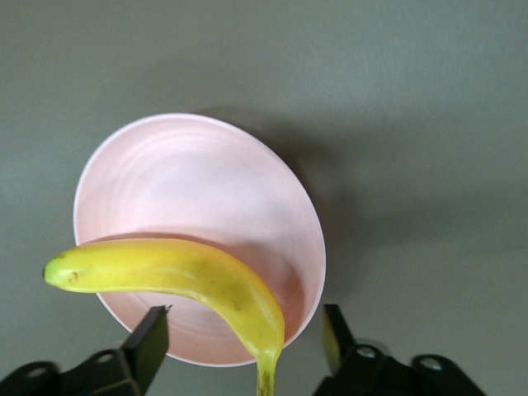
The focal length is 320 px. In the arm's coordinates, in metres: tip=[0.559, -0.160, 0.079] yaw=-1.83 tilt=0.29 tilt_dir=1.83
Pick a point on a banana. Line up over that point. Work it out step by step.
Banana: at (196, 271)
Where the gripper would land: (278, 251)
Gap right in the image ≈ -0.050 m
Gap up in the image ≈ -0.005 m
Image right, in the arm's axes = (cos(yaw), sin(yaw)) = (cos(-1.83), sin(-1.83)) = (-0.256, -0.967)
Image up, in the arm's axes = (-sin(yaw), cos(yaw)) = (0.967, -0.256)
Move = gap right · image right + gap up · image up = -0.050 · (-0.256, -0.967) + (-0.005) · (0.967, -0.256) = (0.008, 0.050) m
Target = tip + move = (0.559, -0.160) + (0.008, 0.050) = (0.567, -0.110) m
Length of the move = √(0.008² + 0.050²) = 0.051 m
Already lined up (within 0.02 m)? 0.051 ≥ 0.02, so no
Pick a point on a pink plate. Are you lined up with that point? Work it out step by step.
Pink plate: at (190, 176)
Where the gripper would land: (278, 251)
Gap right in the image ≈ -0.067 m
Gap up in the image ≈ 0.055 m
Image right, in the arm's axes = (cos(yaw), sin(yaw)) = (cos(-1.83), sin(-1.83)) = (-0.256, -0.967)
Image up, in the arm's axes = (-sin(yaw), cos(yaw)) = (0.967, -0.256)
Move = gap right · image right + gap up · image up = -0.067 · (-0.256, -0.967) + 0.055 · (0.967, -0.256) = (0.070, 0.051) m
Target = tip + move = (0.559, -0.160) + (0.070, 0.051) = (0.629, -0.109) m
Length of the move = √(0.070² + 0.051²) = 0.087 m
Lined up (within 0.02 m)? 0.087 ≥ 0.02, so no
